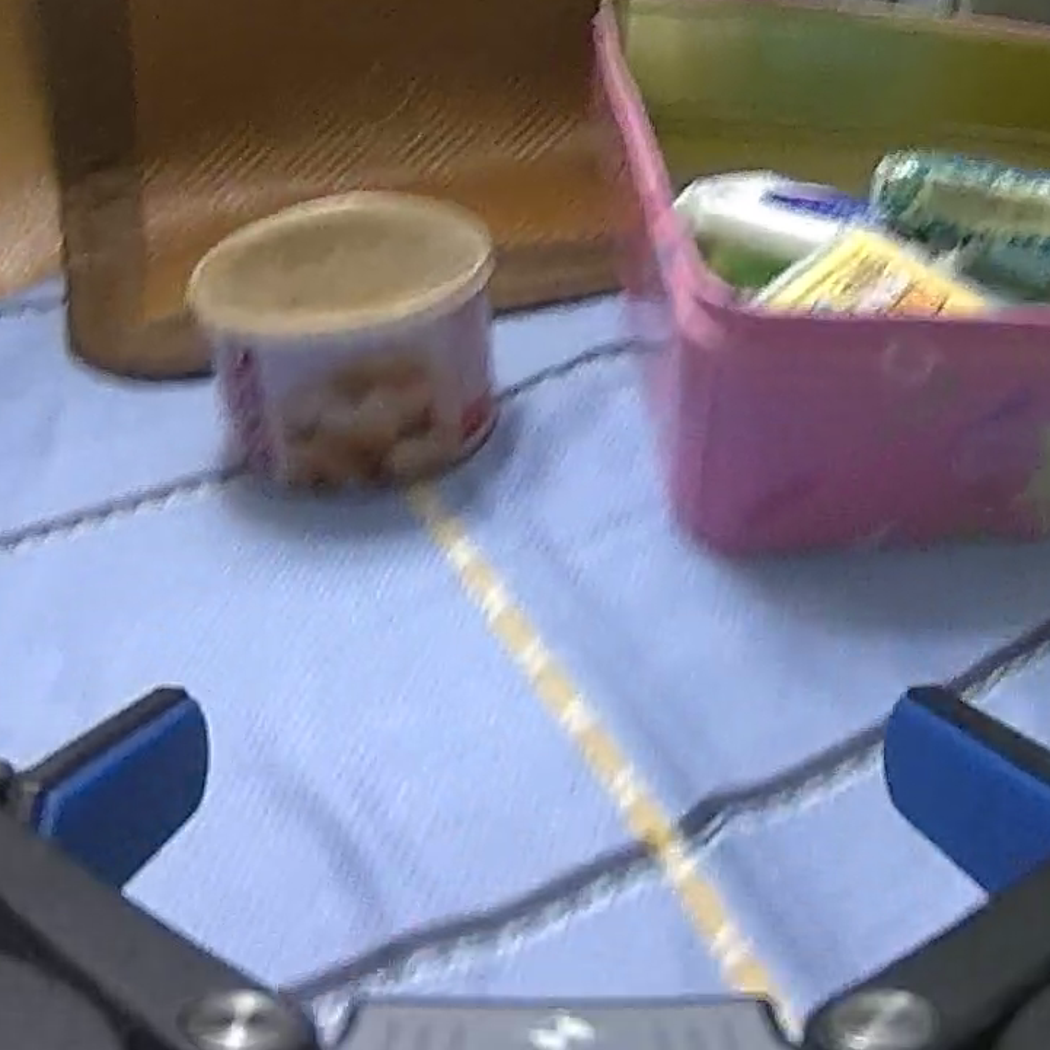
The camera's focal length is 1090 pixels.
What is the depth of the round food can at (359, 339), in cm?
30.2
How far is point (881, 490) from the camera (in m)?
0.27
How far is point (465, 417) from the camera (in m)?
0.31
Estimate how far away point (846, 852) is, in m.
0.21
